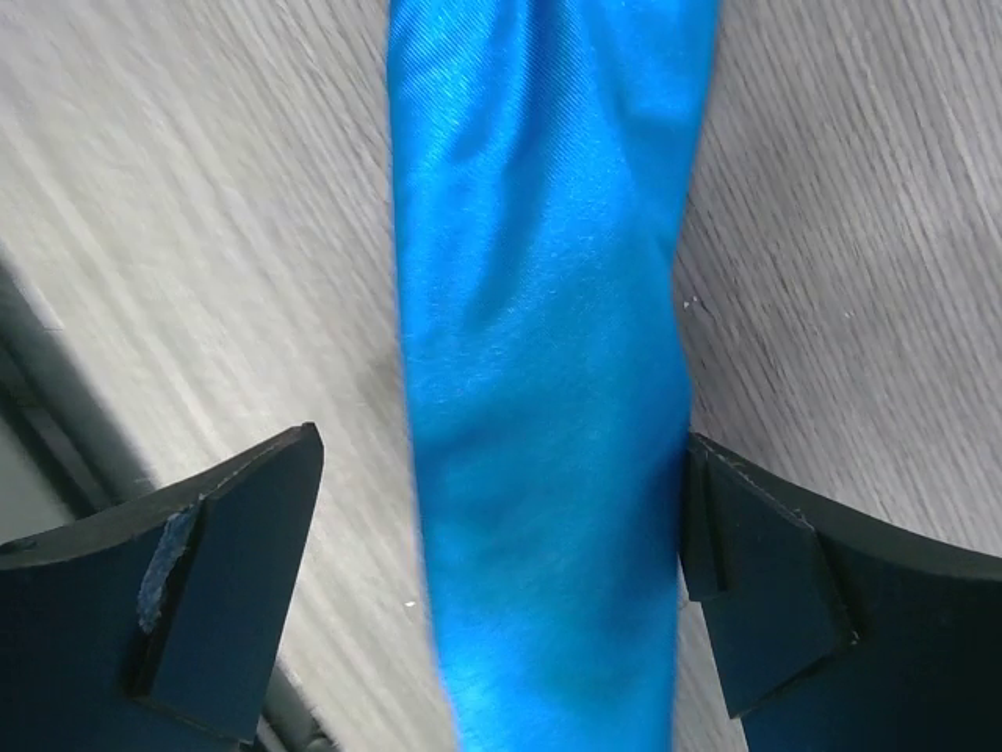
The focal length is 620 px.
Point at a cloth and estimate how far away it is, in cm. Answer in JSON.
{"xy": [544, 116], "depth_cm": 13.6}
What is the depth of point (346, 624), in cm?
19.9
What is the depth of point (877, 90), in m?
0.130
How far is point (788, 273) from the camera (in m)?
0.144
